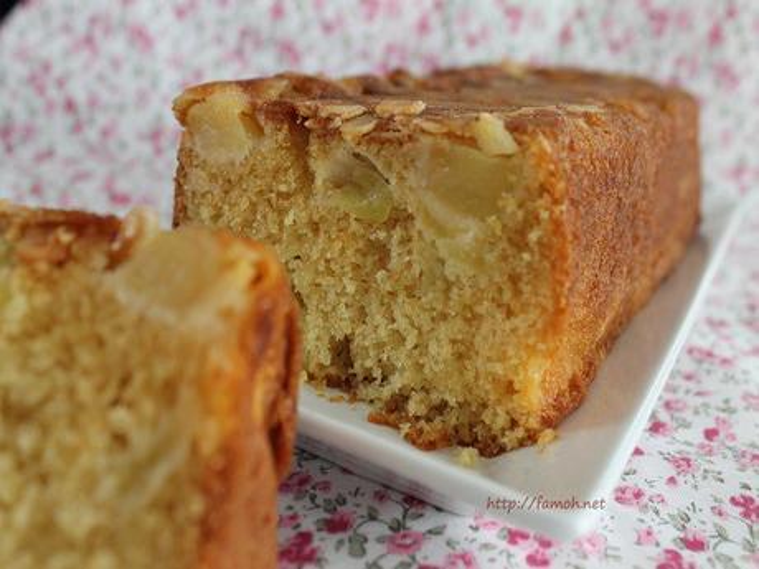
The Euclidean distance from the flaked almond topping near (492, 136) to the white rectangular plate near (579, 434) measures 0.081 meters.
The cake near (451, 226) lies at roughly 0.371 meters from the camera.
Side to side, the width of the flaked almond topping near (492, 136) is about 0.009 meters.
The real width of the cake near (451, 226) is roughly 0.100 meters.
